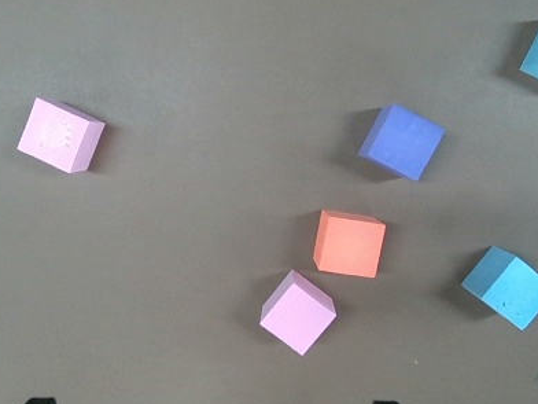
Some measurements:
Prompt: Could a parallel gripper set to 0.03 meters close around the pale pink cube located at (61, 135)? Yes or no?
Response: no

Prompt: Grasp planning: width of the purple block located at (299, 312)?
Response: about 0.067 meters

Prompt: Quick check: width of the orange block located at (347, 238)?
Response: about 0.071 meters

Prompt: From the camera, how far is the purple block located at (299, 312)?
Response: about 0.581 meters

